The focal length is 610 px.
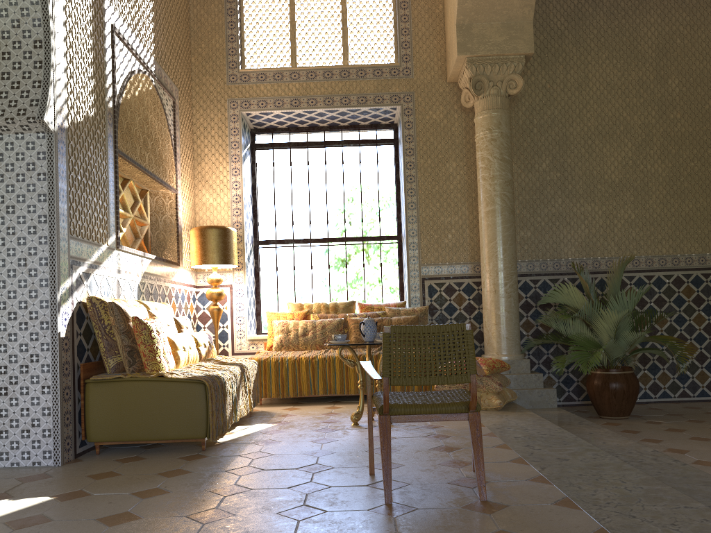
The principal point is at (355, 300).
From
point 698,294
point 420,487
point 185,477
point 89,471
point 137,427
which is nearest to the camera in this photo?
point 420,487

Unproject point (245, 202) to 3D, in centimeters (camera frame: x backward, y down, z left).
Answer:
(-1091, -174, 195)

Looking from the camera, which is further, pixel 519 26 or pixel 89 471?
pixel 519 26

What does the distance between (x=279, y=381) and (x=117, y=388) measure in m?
3.50

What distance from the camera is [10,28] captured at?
5.74m

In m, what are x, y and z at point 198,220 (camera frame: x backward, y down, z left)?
(-10.75, -1.41, 2.75)

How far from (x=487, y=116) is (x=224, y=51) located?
4.75m

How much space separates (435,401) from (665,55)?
9402mm

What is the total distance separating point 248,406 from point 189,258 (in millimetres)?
3582

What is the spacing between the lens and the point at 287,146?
11.7 m

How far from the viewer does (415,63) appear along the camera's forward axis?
1078 centimetres

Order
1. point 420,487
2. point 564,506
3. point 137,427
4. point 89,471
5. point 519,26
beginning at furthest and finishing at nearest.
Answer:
point 519,26 > point 137,427 > point 89,471 > point 420,487 > point 564,506

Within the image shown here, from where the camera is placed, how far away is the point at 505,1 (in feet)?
31.2

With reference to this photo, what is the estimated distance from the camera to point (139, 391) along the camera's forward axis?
237 inches

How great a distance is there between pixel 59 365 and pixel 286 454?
7.38 feet

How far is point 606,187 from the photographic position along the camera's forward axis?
1070 cm

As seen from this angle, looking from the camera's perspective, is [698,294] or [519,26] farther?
[698,294]

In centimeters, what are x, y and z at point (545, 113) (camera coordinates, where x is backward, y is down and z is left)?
(-1075, -328, -332)

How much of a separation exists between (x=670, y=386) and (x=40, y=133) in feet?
33.3

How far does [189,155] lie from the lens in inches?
416

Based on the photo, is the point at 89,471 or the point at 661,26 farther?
the point at 661,26

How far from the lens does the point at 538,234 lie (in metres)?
10.7

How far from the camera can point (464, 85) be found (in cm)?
1026
